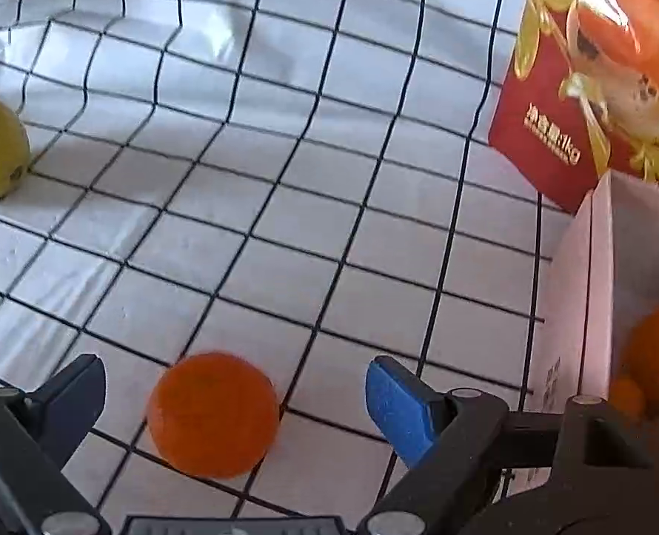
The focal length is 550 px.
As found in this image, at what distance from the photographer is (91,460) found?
0.615ft

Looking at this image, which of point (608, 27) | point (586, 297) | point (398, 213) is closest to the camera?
point (586, 297)

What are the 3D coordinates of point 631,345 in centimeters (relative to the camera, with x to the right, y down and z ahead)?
(13.2, 3.5, 21.2)

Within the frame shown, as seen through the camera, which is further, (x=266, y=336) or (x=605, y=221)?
(x=266, y=336)

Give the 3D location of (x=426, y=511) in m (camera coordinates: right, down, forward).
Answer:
(0.013, 0.030, 0.064)

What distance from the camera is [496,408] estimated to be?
9.3 cm

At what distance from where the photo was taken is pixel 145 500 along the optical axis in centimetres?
18.1

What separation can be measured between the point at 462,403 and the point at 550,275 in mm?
185

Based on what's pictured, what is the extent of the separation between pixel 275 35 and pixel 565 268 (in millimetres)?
198

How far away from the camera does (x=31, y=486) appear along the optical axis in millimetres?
59

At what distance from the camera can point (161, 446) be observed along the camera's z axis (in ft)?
0.566

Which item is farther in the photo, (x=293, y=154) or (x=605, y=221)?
(x=293, y=154)

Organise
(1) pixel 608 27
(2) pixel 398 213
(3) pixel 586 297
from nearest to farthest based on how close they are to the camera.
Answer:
(3) pixel 586 297 → (1) pixel 608 27 → (2) pixel 398 213

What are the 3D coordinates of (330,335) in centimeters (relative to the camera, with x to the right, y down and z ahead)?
(0.1, 2.9, 23.3)

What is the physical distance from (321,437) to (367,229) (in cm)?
11.0

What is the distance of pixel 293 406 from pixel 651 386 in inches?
5.83

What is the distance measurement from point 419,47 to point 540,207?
0.114 meters

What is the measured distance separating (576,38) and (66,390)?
258 mm

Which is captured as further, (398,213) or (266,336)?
(398,213)

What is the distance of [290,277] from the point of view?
251 millimetres

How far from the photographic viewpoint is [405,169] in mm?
302

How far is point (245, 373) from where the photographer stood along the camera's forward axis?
0.183 metres

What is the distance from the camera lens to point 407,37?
29.8 centimetres
